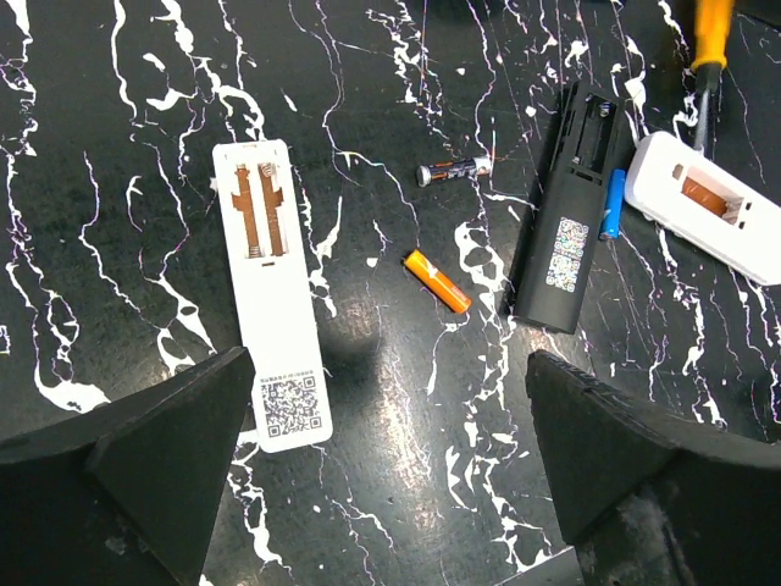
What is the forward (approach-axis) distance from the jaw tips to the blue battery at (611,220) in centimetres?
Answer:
14.0 cm
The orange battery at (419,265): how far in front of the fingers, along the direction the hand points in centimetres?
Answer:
9.7 cm
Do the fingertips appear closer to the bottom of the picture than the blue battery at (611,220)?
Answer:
yes
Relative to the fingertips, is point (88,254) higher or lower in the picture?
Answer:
higher
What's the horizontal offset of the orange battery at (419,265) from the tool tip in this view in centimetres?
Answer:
1.6 cm to the right
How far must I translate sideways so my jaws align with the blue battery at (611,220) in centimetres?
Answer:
13.4 cm to the right
